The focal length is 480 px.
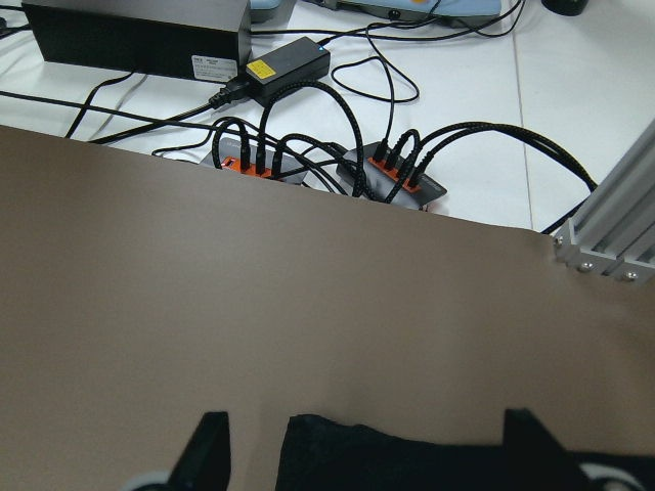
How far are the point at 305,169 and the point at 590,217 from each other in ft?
0.76

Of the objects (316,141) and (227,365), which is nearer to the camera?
(227,365)

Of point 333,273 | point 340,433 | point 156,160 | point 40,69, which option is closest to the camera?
point 340,433

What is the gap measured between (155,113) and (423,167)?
0.28 metres

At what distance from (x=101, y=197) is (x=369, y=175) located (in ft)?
0.76

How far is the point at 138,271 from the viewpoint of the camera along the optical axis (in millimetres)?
316

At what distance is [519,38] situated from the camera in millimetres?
679

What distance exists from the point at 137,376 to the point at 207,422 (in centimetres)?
16.0

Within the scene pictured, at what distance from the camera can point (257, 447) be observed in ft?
0.84

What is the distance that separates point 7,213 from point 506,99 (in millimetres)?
537

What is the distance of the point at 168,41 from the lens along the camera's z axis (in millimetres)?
499

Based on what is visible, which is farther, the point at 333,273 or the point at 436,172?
the point at 436,172

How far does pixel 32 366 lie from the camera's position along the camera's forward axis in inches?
10.59

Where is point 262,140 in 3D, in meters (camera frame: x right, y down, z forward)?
(-0.056, -0.093, 0.411)

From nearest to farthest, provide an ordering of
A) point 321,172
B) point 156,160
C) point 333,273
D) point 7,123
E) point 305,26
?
point 333,273 < point 156,160 < point 321,172 < point 7,123 < point 305,26

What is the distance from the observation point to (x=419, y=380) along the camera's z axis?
293mm

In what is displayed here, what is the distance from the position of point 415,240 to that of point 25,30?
0.50 m

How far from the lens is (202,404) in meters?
0.27

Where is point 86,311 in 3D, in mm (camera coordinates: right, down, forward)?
(-149, 39, 294)

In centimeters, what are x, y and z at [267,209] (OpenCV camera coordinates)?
(-4.6, -2.9, 36.1)

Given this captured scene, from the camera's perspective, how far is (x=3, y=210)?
332mm

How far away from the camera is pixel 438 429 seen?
0.28 meters

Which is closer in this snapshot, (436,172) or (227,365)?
(227,365)
